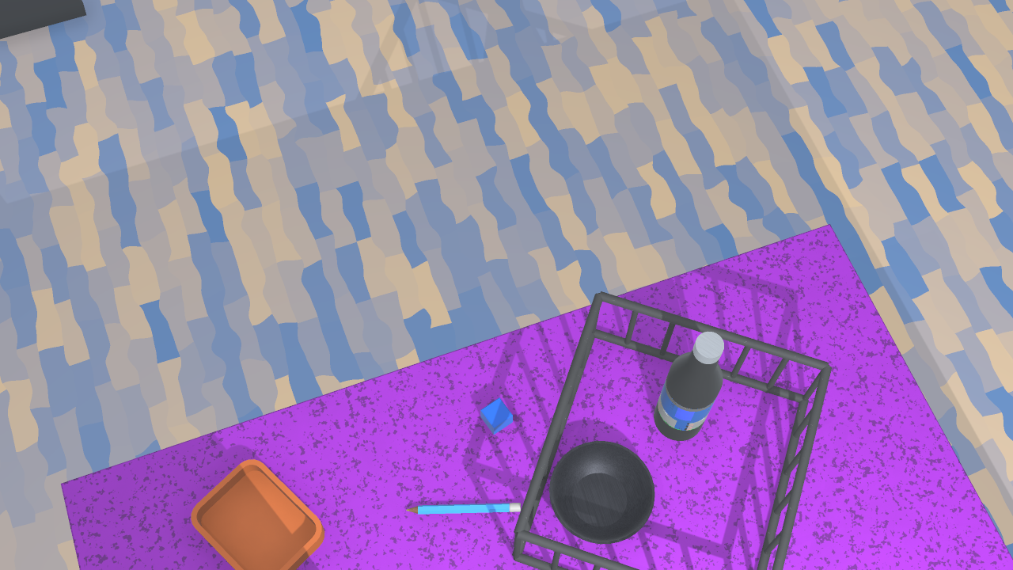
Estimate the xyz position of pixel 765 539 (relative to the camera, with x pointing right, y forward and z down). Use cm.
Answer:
(29.9, 139.5, 29.3)

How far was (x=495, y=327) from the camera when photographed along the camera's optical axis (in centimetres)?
229.5

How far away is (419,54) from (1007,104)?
4.058 ft

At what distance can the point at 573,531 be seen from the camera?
1.367 m

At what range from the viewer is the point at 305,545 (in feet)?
4.489

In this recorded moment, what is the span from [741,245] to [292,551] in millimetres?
1273

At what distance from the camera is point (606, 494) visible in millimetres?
1421

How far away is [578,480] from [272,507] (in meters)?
0.360

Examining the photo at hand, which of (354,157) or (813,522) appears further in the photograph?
(354,157)

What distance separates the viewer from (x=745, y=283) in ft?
5.068

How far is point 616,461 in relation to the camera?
1425mm

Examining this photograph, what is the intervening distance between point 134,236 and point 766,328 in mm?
1361

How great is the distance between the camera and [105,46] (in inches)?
100.73

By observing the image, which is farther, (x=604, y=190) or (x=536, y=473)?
(x=604, y=190)

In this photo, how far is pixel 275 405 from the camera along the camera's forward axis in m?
2.223

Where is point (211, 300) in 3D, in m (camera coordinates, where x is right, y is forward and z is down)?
(-0.563, 2.311, 0.029)
